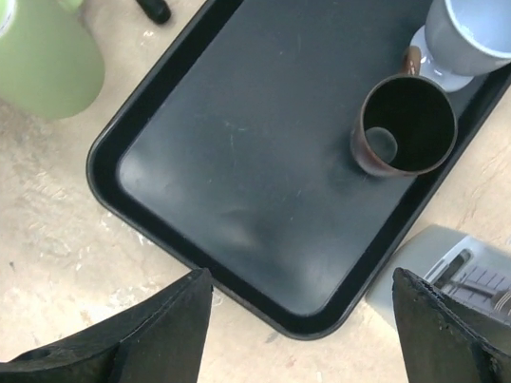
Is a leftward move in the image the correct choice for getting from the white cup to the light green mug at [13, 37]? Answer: yes
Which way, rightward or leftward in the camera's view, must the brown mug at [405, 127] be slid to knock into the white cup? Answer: rightward
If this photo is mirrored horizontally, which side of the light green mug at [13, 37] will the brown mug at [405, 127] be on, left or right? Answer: left
